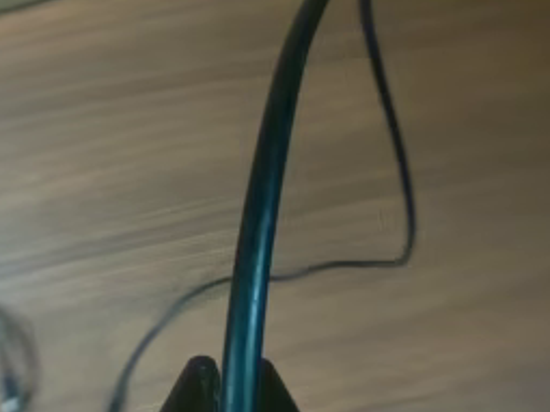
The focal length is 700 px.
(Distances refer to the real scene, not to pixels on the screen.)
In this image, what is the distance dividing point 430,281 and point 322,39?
21.2 cm

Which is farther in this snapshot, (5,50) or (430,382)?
(5,50)

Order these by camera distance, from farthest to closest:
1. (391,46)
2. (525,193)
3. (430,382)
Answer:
(391,46)
(525,193)
(430,382)

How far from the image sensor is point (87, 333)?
516mm

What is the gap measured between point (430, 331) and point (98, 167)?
27.9 cm

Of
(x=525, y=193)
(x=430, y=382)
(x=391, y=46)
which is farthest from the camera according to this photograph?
(x=391, y=46)

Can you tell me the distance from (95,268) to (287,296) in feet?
0.48

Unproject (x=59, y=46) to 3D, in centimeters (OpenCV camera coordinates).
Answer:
(-18.6, -13.7, 58.0)

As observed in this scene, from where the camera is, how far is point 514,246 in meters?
0.53

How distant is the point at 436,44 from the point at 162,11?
232mm

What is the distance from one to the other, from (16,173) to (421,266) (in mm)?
323

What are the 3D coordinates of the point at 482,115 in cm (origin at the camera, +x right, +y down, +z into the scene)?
(16.2, -7.2, 55.5)

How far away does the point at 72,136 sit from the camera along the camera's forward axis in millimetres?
558

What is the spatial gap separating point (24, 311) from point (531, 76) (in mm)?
434

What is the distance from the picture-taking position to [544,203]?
0.54 metres

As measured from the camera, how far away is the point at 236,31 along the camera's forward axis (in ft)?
1.90

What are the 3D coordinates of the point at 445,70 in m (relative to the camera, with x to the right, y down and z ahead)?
(0.137, -0.111, 0.566)

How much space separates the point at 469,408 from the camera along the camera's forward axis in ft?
1.63

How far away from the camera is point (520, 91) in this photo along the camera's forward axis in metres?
0.56

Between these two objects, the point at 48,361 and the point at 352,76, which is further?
the point at 352,76

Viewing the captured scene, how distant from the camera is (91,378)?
508mm

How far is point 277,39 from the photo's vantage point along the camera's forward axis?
1.892 feet

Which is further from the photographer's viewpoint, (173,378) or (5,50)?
(5,50)
